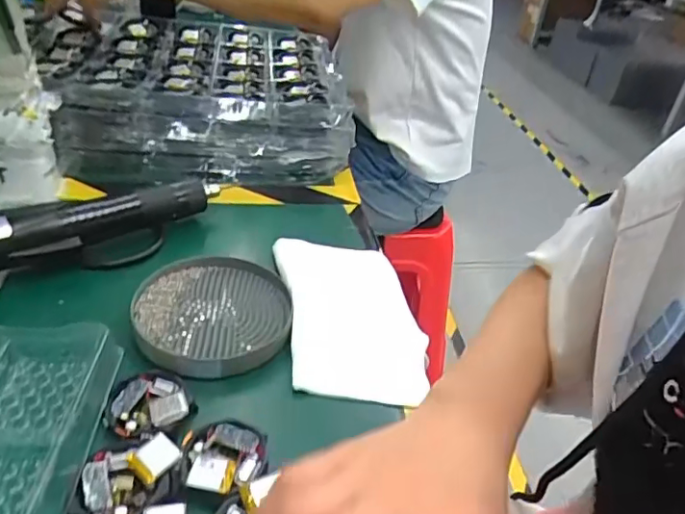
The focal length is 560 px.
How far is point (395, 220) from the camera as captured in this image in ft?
3.339

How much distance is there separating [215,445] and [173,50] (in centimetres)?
57.3

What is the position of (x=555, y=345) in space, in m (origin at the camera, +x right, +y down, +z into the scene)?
(0.124, 0.051, 0.329)

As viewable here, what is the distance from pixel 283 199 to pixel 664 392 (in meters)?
0.416

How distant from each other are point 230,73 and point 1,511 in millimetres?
540

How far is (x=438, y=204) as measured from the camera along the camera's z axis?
1.023m

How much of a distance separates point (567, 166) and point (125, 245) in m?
2.326

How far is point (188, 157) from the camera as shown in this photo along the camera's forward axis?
0.586m

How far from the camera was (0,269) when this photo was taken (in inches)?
16.40

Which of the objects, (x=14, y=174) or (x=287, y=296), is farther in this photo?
(x=14, y=174)

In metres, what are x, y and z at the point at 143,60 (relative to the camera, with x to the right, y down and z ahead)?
(-0.243, -0.241, 0.684)

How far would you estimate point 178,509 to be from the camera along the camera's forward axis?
11.19 inches

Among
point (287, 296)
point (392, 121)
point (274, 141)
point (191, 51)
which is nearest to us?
point (287, 296)

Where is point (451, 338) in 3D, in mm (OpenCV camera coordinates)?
(298, 222, 1537)

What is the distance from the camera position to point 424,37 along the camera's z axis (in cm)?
78.3

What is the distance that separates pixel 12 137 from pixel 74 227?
4.27 inches

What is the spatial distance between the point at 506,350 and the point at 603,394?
0.273 feet

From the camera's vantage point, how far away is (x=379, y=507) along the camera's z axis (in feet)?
0.724

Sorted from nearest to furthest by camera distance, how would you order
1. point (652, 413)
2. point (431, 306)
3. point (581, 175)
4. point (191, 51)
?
point (652, 413)
point (191, 51)
point (431, 306)
point (581, 175)

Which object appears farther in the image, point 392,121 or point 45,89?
point 392,121

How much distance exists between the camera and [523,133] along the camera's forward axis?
267.5 centimetres

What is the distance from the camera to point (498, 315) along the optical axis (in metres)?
0.374

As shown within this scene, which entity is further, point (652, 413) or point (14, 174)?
point (14, 174)
